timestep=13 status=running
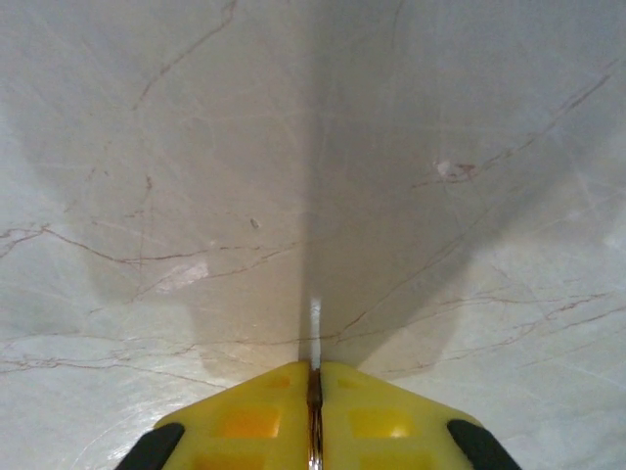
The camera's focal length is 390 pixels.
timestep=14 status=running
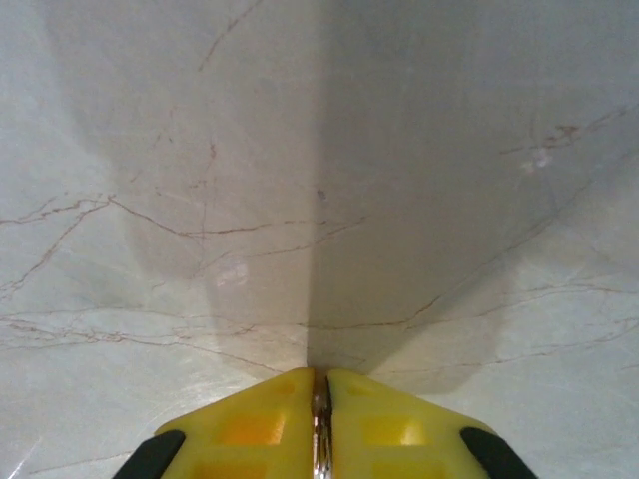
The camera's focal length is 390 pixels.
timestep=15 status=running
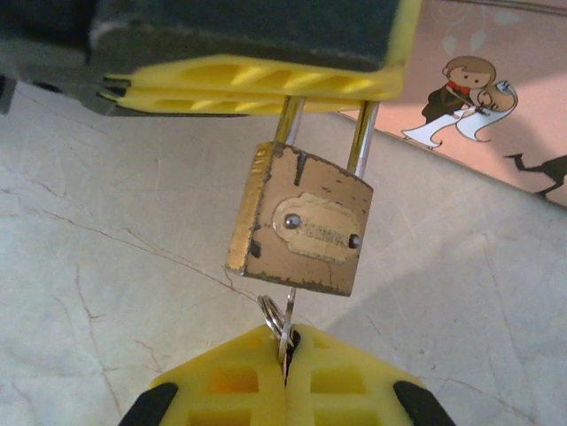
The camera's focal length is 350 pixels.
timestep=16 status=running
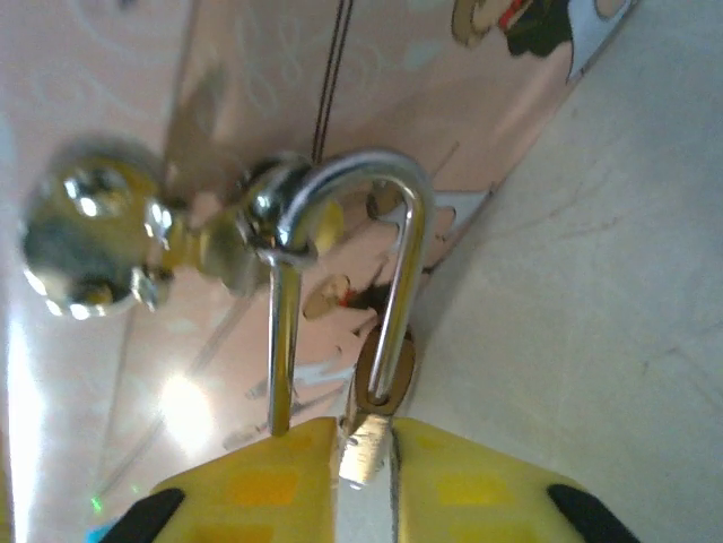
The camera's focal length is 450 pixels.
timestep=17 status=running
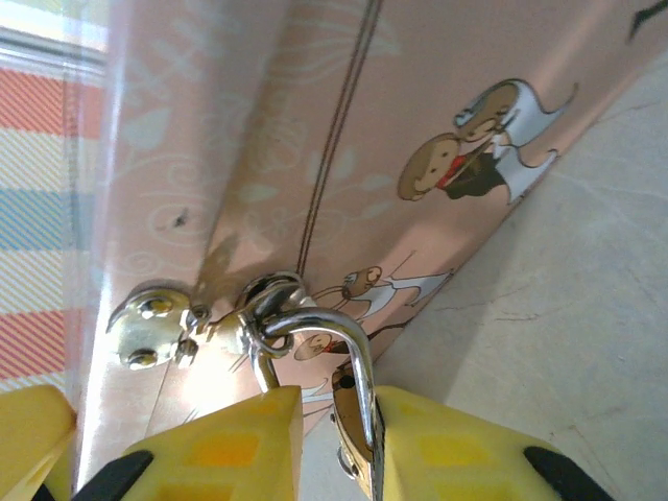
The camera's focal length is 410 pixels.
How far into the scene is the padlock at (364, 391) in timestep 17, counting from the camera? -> Approximately 0.094 m.
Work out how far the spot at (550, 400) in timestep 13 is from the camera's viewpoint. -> Approximately 0.097 m.
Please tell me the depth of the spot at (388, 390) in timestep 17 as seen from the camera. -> Approximately 0.085 m.
